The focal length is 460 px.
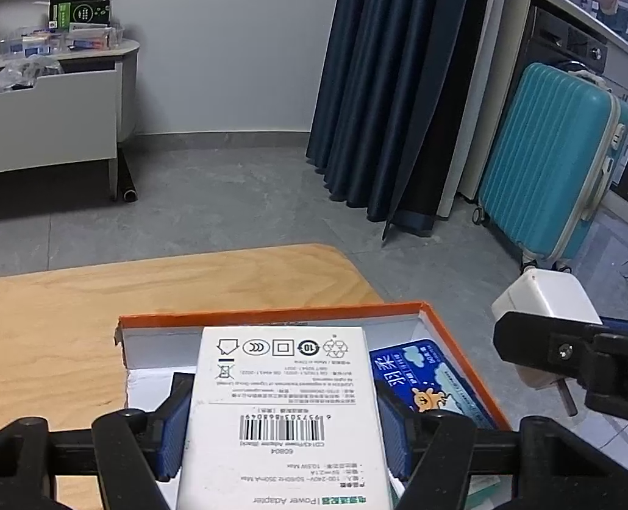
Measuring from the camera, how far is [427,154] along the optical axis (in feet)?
3.98

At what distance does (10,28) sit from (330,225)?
115.0cm

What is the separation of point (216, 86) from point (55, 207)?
69.1cm

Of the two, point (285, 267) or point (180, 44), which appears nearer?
point (285, 267)

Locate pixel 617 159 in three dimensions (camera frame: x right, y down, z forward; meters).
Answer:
(0.788, -0.262, 0.974)

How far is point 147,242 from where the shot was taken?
1047 mm

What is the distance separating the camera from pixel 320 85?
148.0 cm

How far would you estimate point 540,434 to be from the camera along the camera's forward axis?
3.35 inches

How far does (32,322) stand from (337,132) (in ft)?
4.02

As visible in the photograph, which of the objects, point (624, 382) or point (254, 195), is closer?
point (624, 382)

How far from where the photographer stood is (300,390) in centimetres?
13.1

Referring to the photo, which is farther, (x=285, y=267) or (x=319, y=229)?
(x=319, y=229)

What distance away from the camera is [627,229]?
192.2 cm

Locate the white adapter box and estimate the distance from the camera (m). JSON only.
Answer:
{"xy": [286, 420], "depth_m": 0.122}

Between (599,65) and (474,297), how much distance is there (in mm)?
1037

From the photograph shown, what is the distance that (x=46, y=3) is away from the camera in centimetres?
103.4

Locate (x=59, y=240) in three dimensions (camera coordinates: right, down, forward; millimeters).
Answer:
(-617, -45, 987)

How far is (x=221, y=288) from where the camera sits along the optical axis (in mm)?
363

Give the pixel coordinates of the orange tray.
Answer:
(274, 314)
